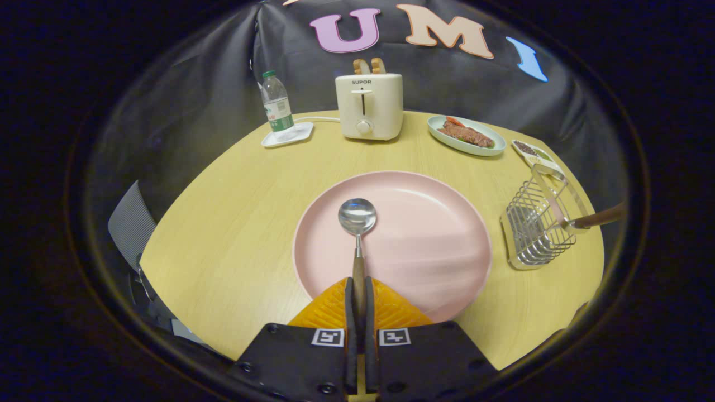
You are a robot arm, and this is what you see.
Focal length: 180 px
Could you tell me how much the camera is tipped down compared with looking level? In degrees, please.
47 degrees
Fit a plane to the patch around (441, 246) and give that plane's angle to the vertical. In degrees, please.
87 degrees
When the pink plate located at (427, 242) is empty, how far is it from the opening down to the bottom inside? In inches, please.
1.0 inches
